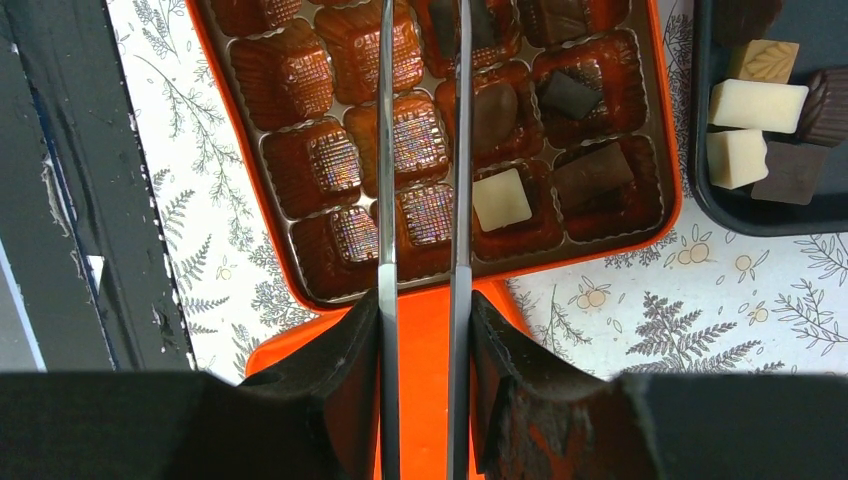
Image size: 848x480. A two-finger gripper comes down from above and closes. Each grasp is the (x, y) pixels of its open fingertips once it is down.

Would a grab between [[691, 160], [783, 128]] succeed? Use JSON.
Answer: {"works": true}

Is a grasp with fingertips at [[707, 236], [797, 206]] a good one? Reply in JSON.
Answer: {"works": false, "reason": "misses"}

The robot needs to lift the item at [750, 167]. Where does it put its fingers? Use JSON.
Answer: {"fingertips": [[697, 165], [783, 148]]}

